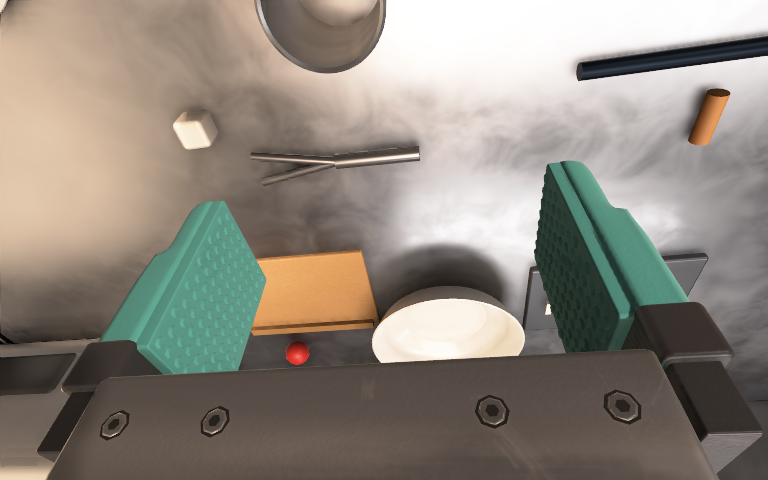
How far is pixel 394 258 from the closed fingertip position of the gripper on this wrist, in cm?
41.9

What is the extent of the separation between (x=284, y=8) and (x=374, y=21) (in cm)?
6.8

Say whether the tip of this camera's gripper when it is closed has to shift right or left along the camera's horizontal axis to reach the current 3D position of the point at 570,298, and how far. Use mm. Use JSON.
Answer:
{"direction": "right", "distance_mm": 45}

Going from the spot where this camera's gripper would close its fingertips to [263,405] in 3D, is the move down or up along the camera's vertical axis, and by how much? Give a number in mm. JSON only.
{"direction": "down", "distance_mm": 30}

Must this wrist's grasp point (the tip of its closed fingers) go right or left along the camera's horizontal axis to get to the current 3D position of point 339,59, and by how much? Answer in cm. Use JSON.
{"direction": "left", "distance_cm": 3.3}

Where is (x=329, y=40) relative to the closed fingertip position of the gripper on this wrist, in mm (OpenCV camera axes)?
(-44, -155, 190)

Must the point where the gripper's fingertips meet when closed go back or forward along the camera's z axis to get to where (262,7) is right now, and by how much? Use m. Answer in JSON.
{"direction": "forward", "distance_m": 0.130}

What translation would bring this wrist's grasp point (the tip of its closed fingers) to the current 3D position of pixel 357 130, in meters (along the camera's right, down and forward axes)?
(-0.028, -0.110, 0.289)

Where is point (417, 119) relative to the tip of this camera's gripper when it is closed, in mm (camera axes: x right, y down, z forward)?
(33, -118, 279)

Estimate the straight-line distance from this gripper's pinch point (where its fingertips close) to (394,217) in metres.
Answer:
0.369

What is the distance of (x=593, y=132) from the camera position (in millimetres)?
414

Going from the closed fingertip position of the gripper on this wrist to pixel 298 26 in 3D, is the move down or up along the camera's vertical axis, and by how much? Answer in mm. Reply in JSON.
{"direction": "up", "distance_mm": 160}

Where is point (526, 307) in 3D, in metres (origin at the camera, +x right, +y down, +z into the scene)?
(0.210, 0.099, 0.597)

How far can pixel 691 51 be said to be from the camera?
1.135 ft

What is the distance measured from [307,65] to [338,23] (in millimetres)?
90

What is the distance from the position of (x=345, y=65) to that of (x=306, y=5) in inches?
3.92

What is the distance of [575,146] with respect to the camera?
425 mm

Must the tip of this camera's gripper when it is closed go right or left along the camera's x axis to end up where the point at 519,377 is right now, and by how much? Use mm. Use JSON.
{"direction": "right", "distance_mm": 20}

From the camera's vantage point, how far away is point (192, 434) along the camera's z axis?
0.209 feet

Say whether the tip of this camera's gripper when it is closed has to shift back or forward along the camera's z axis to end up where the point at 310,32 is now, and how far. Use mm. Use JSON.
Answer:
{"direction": "forward", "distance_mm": 188}
